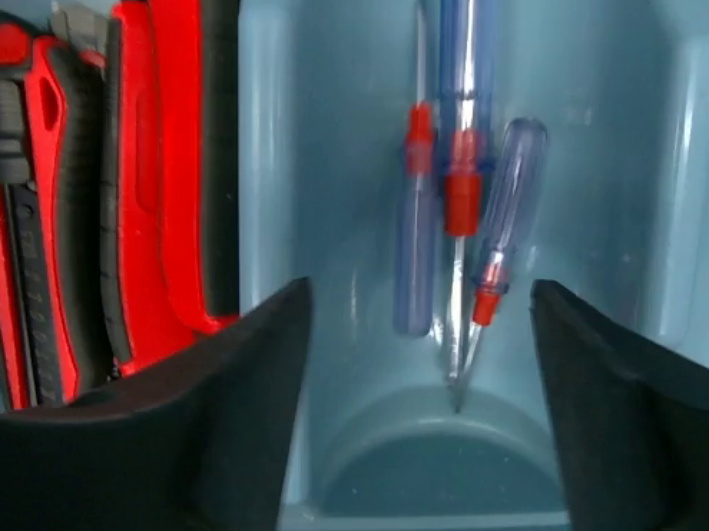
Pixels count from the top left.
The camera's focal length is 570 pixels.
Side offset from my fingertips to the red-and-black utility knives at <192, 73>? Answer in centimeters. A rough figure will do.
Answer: 7 centimeters left
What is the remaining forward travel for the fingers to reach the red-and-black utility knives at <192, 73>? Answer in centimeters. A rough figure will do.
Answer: 6 centimeters
